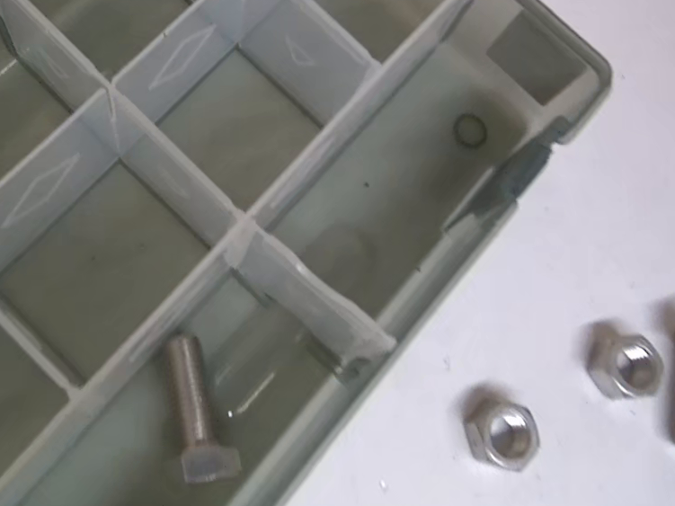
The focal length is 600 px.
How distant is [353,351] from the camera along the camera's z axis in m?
0.220

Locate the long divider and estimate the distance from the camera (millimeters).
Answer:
(12, 482), 159 millimeters

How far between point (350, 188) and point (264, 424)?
0.326 feet

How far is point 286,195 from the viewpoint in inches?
8.58

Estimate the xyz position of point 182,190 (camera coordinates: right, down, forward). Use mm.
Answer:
(-57, -21, 211)

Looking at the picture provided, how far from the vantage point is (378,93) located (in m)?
0.239

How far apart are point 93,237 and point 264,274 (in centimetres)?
7.3

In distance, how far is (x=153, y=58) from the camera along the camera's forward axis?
0.667 feet

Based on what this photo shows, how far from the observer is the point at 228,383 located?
0.228 m

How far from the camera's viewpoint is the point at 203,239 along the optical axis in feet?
0.783

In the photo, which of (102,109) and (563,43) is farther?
(563,43)

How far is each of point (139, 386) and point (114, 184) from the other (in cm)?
7.7

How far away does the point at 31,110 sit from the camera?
23.5cm

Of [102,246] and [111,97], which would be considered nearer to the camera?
[111,97]

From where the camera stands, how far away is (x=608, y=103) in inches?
12.08

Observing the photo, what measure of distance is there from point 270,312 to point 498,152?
0.412ft

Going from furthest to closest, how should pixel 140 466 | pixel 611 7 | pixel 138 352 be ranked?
1. pixel 611 7
2. pixel 140 466
3. pixel 138 352

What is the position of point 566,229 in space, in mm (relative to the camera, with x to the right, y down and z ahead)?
(98, -9, 286)
